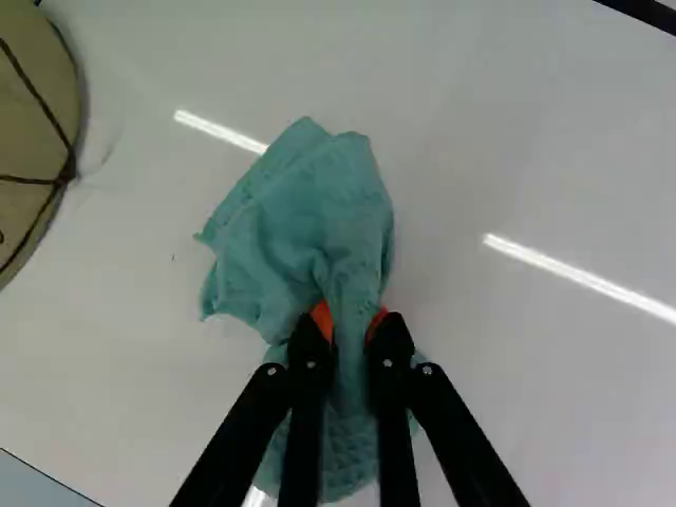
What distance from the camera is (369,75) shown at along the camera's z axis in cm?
22.8

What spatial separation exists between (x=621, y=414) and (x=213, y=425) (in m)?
0.322

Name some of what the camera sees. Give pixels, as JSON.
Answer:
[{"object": "green towel", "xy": [307, 211]}]

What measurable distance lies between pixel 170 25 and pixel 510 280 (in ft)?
1.287

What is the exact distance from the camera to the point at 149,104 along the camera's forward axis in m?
0.227

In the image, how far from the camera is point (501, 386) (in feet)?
0.639

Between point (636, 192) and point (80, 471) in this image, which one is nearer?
point (80, 471)

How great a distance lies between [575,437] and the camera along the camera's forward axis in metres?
0.190

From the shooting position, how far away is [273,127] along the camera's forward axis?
22.3 cm

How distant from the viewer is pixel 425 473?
187 millimetres

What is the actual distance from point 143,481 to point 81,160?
0.279 metres

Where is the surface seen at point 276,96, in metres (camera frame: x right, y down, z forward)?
(-0.064, -0.150, 0.226)

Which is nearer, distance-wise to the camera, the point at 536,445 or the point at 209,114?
the point at 536,445

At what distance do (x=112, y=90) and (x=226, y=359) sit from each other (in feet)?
0.892

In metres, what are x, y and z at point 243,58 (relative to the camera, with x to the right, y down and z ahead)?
(-0.097, -0.190, 0.231)

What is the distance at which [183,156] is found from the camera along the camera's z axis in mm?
221

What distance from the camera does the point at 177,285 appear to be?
0.682 feet
